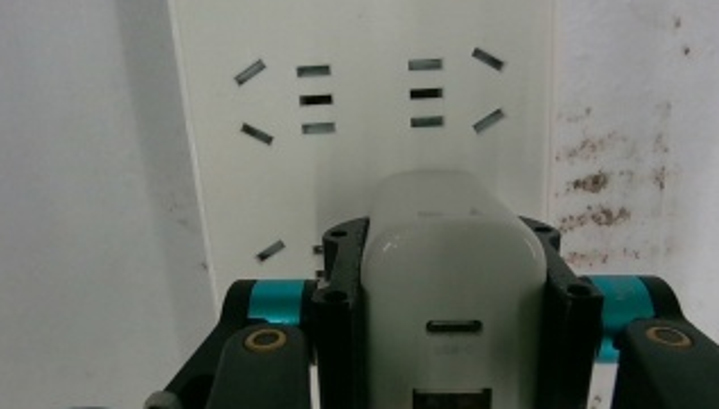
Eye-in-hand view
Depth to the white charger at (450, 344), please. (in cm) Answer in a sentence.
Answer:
The camera sees the white charger at (450, 344) at a depth of 7.9 cm.
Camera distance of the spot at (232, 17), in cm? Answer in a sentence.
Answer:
As far as I can tell, the spot at (232, 17) is 11.2 cm from the camera.
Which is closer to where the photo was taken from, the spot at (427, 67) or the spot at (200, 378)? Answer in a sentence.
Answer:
In the comparison between the spot at (427, 67) and the spot at (200, 378), the closer to the camera is the spot at (200, 378).
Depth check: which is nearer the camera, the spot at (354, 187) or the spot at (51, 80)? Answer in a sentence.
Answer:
When the spot at (354, 187) and the spot at (51, 80) are compared by distance to the camera, the closer is the spot at (354, 187).
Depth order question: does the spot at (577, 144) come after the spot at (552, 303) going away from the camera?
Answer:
Yes.
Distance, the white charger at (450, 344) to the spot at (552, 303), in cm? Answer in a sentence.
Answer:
The straight-line distance between the white charger at (450, 344) and the spot at (552, 303) is 1.8 cm.
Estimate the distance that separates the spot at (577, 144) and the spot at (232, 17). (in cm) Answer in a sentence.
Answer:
The distance from the spot at (577, 144) to the spot at (232, 17) is 9.9 cm.
